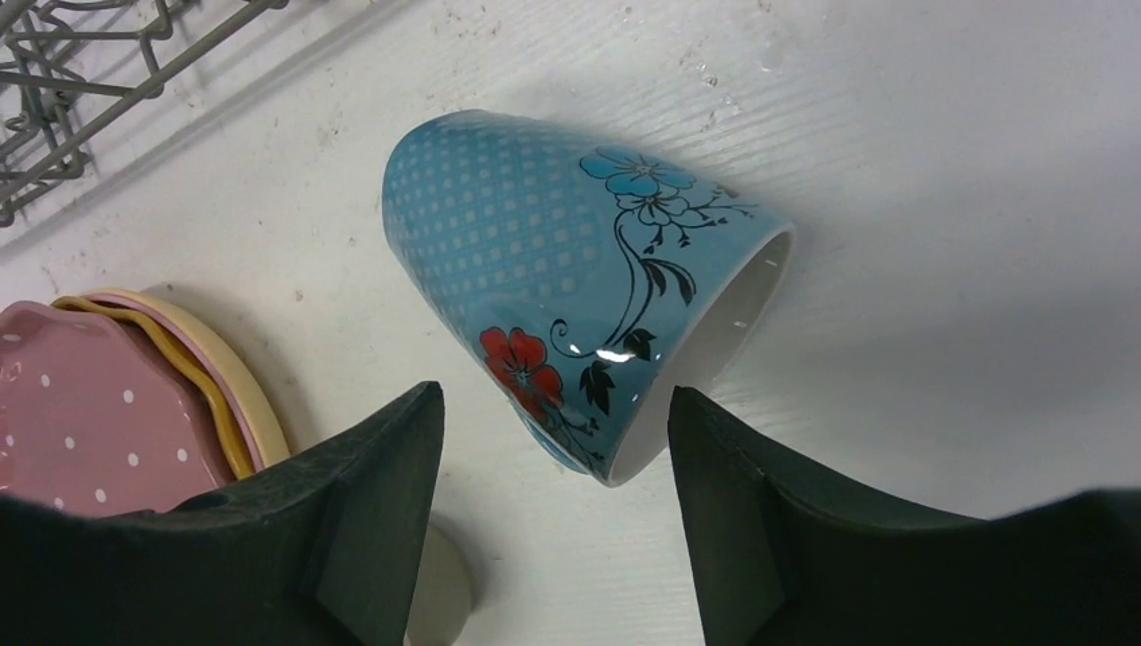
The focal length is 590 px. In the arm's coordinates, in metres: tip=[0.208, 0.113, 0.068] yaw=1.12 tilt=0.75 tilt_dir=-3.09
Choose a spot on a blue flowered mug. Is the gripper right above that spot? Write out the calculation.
Blue flowered mug: at (592, 263)
Going straight down, the gripper lands at: (554, 393)
Error right in the image ≈ 0.014 m
Error up in the image ≈ 0.035 m
Image right, in the arm's axes = (cos(yaw), sin(yaw)) = (cos(1.12), sin(1.12)) = (0.436, 0.900)
Image up, in the arm's axes = (-sin(yaw), cos(yaw)) = (-0.900, 0.436)
Move = error right · image right + error up · image up = 0.014 · (0.436, 0.900) + 0.035 · (-0.900, 0.436) = (-0.025, 0.028) m
Target = tip + move = (0.208, 0.113) + (-0.025, 0.028) = (0.183, 0.141) m
Distance to move = √((-0.025)² + 0.028²) = 0.038 m
Lined up (within 0.02 m)? 0.038 ≥ 0.02, so no
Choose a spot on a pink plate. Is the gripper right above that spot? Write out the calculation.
Pink plate: at (108, 443)
Going straight down, the gripper lands at: (554, 393)
Error right in the image ≈ -0.246 m
Error up in the image ≈ -0.070 m
Image right, in the arm's axes = (cos(yaw), sin(yaw)) = (cos(1.12), sin(1.12)) = (0.436, 0.900)
Image up, in the arm's axes = (-sin(yaw), cos(yaw)) = (-0.900, 0.436)
Move = error right · image right + error up · image up = -0.246 · (0.436, 0.900) + (-0.070) · (-0.900, 0.436) = (-0.044, -0.252) m
Target = tip + move = (0.208, 0.113) + (-0.044, -0.252) = (0.164, -0.139) m
Distance to move = √((-0.044)² + (-0.252)²) = 0.256 m
Lined up (within 0.02 m)? 0.256 ≥ 0.02, so no
